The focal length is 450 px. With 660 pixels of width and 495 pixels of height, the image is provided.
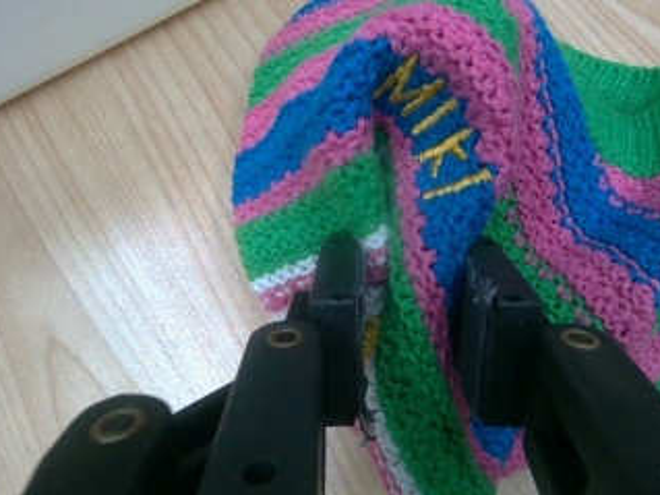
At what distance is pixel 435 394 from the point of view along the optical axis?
3.51 inches

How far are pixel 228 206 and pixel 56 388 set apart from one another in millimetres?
70

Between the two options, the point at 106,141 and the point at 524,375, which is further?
the point at 106,141

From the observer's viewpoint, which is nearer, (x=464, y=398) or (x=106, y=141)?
(x=464, y=398)

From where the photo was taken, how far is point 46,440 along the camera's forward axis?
5.07 inches

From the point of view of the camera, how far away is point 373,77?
0.279 feet

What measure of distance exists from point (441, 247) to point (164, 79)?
0.364 feet

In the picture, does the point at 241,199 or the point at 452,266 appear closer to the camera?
the point at 452,266

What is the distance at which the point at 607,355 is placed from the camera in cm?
6.4

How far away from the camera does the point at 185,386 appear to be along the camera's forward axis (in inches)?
5.11

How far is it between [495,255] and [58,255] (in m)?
0.125

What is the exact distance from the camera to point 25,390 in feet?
0.432

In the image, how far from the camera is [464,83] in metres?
0.083

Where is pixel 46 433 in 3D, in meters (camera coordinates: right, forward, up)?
(-0.078, 0.129, -0.052)

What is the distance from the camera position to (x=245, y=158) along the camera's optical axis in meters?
0.115

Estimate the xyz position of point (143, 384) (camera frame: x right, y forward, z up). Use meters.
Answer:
(-0.053, 0.130, -0.039)

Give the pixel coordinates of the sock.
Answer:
[503, 187]

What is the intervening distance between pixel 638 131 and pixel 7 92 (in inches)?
7.40
